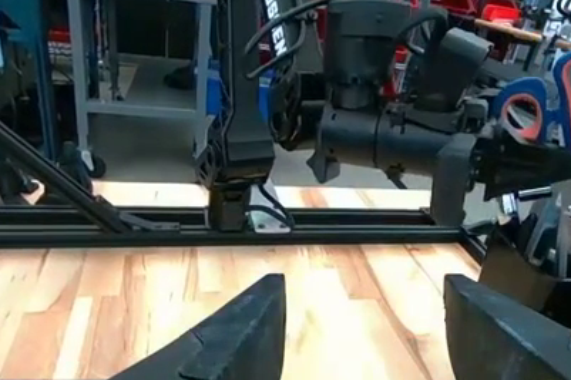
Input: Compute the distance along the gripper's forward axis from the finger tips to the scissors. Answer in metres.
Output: 0.244m
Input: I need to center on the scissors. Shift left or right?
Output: right
